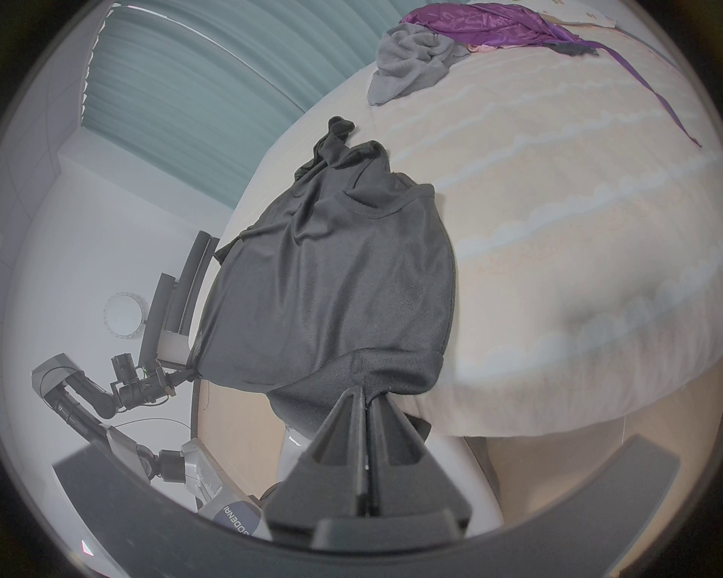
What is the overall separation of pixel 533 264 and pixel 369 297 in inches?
4.59

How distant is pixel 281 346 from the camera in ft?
0.67

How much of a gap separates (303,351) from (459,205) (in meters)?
0.19

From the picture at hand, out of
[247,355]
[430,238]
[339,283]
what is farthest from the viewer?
[247,355]

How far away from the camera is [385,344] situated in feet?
0.43

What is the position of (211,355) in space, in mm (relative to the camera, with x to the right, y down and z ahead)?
(-315, 139, 336)

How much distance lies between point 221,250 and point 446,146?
1.951 feet

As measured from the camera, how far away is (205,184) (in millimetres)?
1782

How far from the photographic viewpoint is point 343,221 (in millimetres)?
208

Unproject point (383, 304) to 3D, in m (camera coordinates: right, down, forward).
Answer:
(0.017, 0.012, 0.145)

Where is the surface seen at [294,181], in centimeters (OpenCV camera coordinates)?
(-14.5, -23.2, 38.1)

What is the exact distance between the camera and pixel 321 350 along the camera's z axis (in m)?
0.16

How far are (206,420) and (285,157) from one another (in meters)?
2.43

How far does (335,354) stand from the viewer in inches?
6.09

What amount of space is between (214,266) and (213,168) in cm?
180.6

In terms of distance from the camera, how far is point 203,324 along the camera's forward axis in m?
0.41

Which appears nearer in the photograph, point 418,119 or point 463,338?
point 463,338

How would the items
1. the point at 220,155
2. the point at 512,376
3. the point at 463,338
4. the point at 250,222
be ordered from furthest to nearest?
the point at 220,155 > the point at 250,222 > the point at 463,338 > the point at 512,376

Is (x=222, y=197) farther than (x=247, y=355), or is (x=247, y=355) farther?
(x=222, y=197)

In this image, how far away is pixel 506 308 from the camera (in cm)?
9.8

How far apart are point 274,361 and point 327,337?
93 mm

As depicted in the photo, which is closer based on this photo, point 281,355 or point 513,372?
point 513,372

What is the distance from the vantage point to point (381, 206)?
0.596ft
